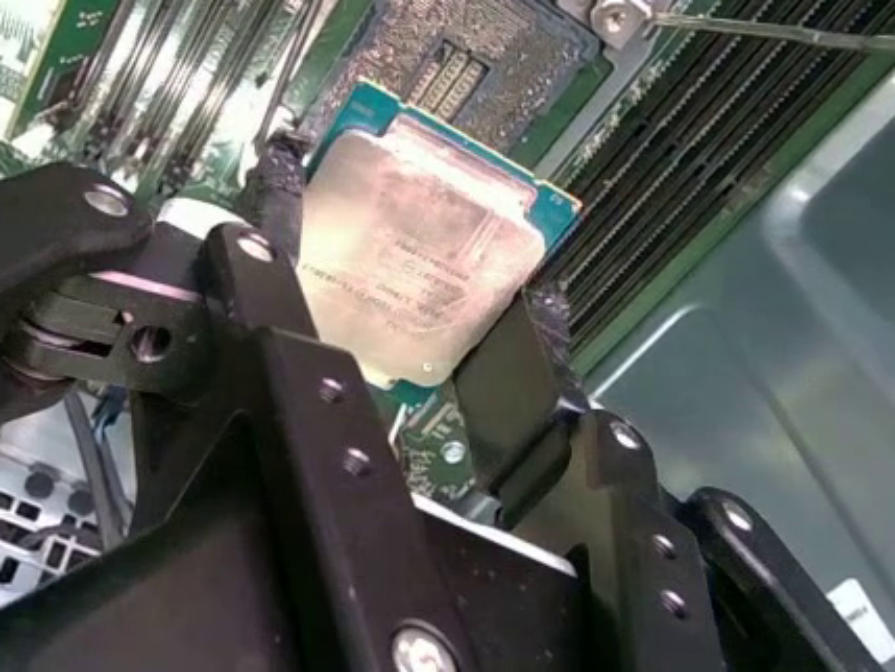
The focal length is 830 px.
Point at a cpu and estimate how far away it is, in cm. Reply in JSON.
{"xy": [430, 243], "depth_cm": 14.2}
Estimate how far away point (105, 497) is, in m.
0.233
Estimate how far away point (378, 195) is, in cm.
13.8
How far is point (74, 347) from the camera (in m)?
0.101
